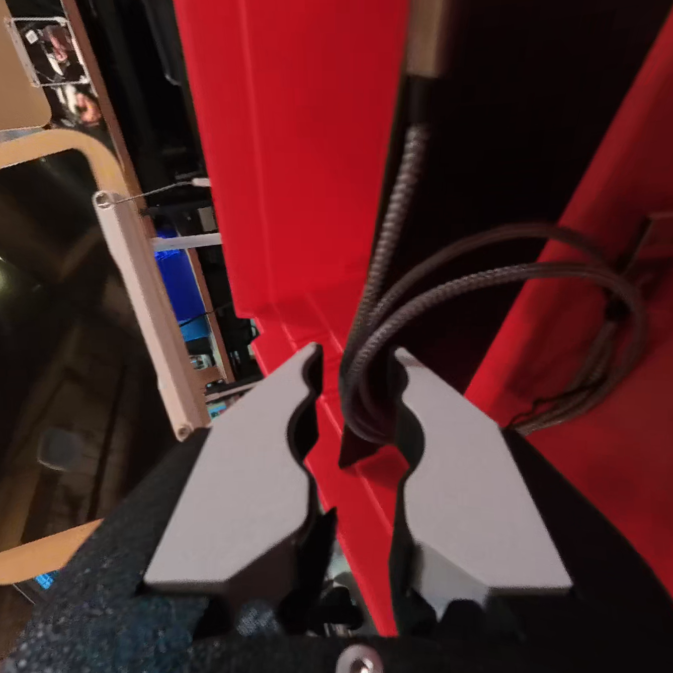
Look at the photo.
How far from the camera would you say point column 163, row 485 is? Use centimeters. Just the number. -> 7.8
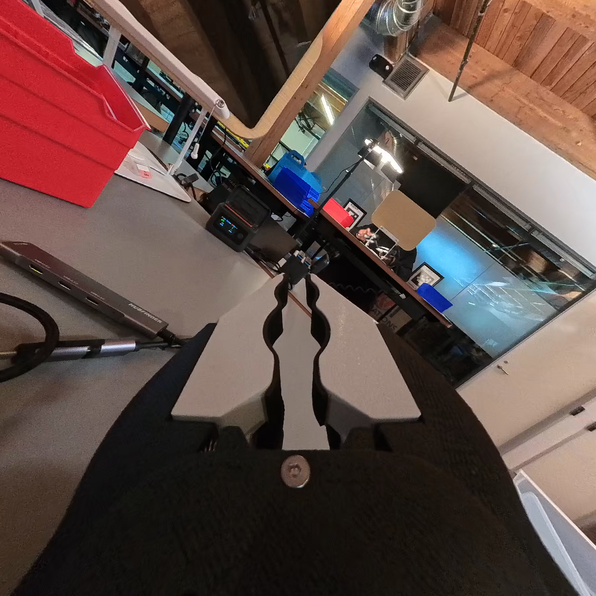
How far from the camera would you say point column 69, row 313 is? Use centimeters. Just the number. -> 16.0
